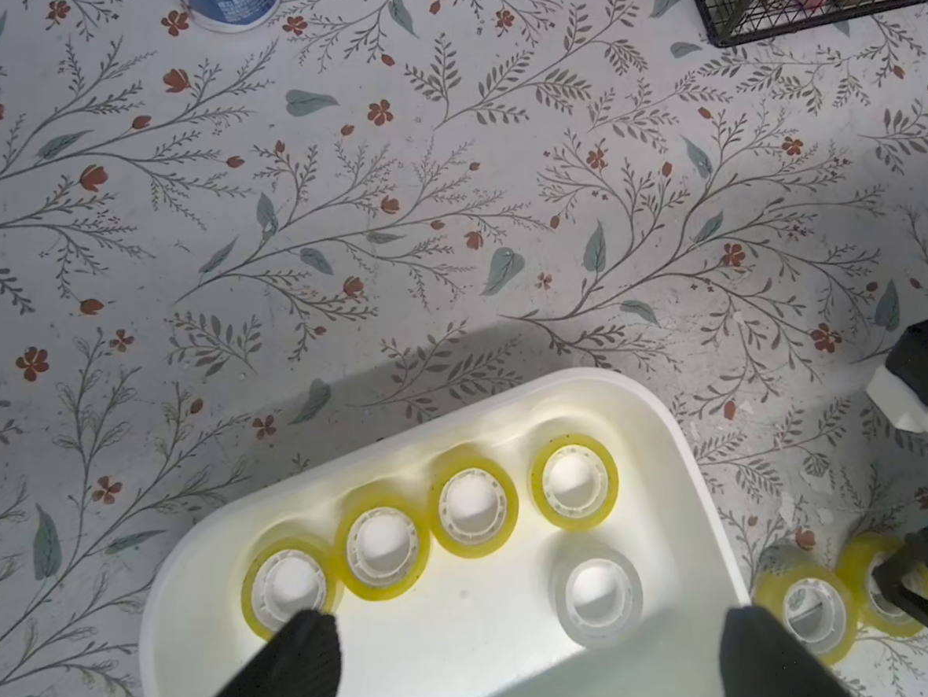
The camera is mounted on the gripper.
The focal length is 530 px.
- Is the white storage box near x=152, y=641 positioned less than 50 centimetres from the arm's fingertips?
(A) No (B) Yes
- (B) Yes
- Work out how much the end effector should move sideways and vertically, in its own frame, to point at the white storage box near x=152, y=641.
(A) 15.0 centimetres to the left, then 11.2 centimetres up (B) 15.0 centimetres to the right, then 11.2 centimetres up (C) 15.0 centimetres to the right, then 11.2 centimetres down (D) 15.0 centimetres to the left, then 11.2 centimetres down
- (D) 15.0 centimetres to the left, then 11.2 centimetres down
